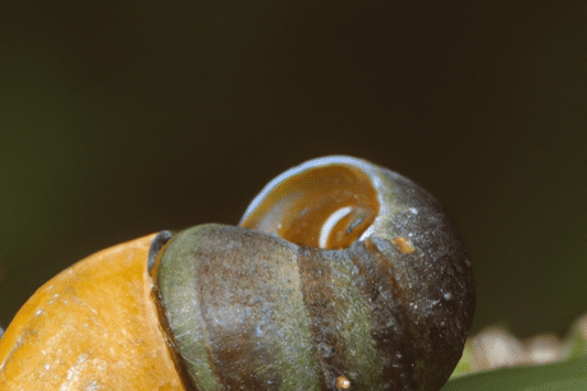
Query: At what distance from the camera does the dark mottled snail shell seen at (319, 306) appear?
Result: 2.4 inches
